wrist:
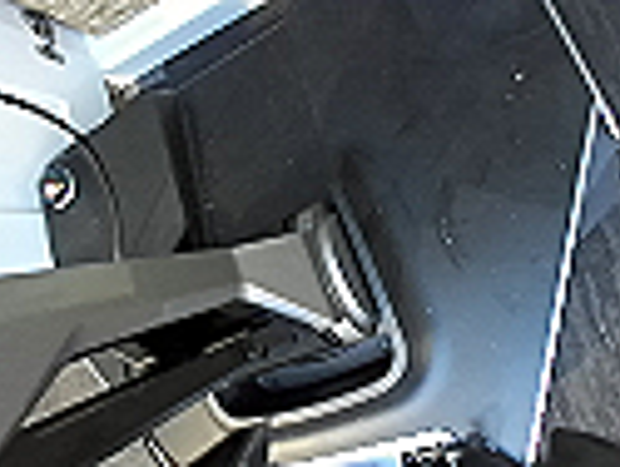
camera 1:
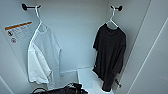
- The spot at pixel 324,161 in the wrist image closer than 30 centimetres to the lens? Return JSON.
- {"value": false}
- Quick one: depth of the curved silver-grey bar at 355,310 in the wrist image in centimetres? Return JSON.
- {"value_cm": 34.4}
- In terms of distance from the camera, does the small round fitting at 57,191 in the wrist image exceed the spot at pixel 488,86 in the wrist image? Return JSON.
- {"value": true}
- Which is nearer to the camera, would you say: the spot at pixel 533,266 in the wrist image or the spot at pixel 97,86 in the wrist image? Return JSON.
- {"value": "spot at pixel 533,266 in the wrist image"}
